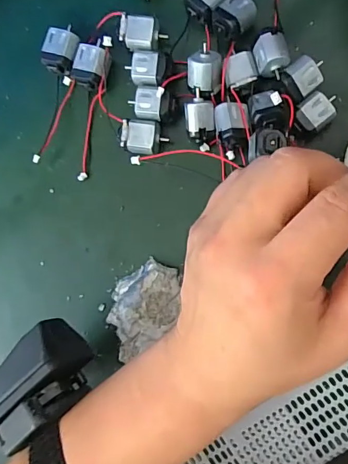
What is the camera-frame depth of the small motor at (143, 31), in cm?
24.6
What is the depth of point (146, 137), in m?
0.24
